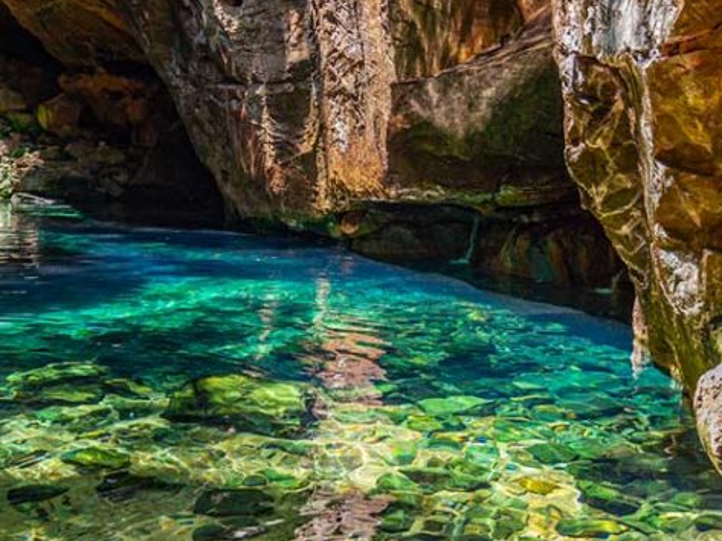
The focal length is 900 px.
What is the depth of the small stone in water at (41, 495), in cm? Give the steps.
Edge pixels: (6, 498), (69, 488)
True size: about 28.1 cm
Size in pixels = sqrt((69 - 6)^2 + (498 - 488)^2) = 64 px
Distance from the camera = focal length * true size / size in pixels = 900 * 28.1 / 64 = 395.2 cm
